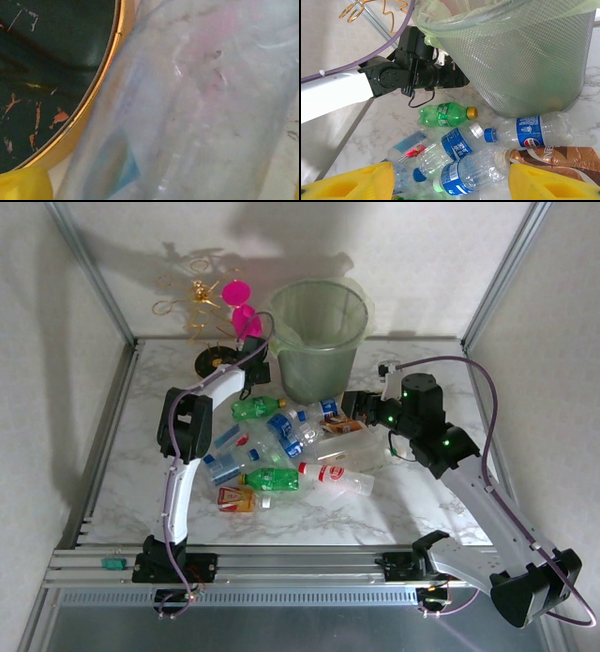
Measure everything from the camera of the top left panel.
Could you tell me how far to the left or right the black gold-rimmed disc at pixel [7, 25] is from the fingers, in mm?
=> left: 64 mm
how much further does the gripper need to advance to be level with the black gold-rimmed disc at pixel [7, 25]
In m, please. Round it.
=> 0.04 m
